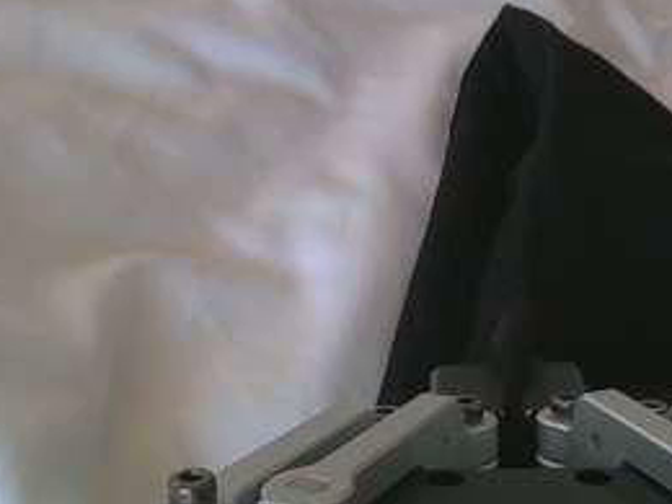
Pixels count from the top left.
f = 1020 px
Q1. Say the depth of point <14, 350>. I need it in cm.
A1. 21 cm

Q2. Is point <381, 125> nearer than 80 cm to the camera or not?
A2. yes

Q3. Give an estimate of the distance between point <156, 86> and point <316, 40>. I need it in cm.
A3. 7 cm

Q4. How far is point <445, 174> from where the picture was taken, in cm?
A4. 30 cm

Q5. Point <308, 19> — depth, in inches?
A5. 14 in

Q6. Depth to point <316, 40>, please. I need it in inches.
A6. 13 in

